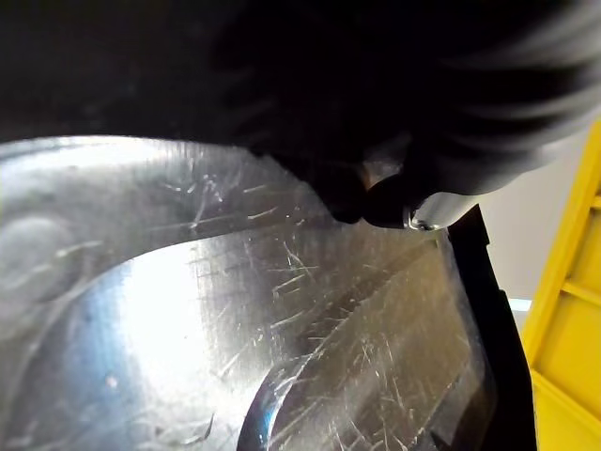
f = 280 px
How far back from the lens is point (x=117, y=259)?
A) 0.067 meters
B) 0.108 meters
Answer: A
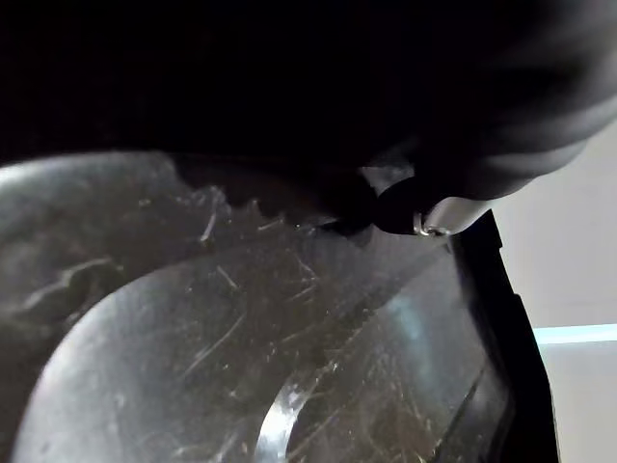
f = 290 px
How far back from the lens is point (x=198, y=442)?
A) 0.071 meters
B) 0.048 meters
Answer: A
